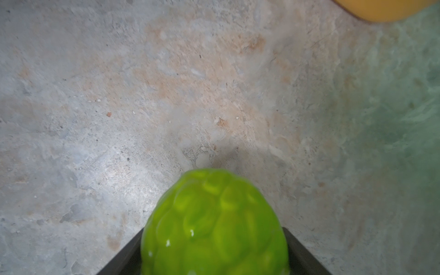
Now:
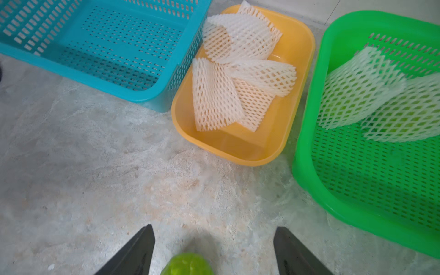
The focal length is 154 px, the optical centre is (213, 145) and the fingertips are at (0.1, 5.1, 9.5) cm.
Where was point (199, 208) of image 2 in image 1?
[255, 96]
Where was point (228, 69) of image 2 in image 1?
out of view
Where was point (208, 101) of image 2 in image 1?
out of view
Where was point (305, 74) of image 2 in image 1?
out of view
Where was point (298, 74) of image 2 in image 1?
out of view
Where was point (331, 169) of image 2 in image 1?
out of view
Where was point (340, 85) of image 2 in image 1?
out of view
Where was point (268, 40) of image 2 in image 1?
out of view
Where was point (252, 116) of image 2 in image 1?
out of view
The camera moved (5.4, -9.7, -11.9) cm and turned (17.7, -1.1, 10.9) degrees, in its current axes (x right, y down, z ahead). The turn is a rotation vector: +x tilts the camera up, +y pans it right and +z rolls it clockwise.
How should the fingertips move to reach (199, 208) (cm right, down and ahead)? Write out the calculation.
In image 1: (255, 96)
Lens distortion: small, but non-square pixels can throw off triangulation
Estimated depth ≈ 24.6 cm
Right of the camera ≈ -2.2 cm
Down from the camera ≈ 9.3 cm
Offset = (right, down, depth) - fingertips = (-2.2, 9.3, 24.6) - (0.1, 5.1, 9.5) = (-2.3, 4.2, 15.1) cm
Between the fingers? no
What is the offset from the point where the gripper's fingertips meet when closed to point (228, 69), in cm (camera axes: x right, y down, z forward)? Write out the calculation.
In image 1: out of view, so can't triangulate
Estimated depth ≈ 23.4 cm
Right of the camera ≈ 2.3 cm
Down from the camera ≈ -10.8 cm
Offset = (right, down, depth) - fingertips = (2.3, -10.8, 23.4) - (0.1, 5.1, 9.5) = (2.2, -15.9, 13.9) cm
Between the fingers? no
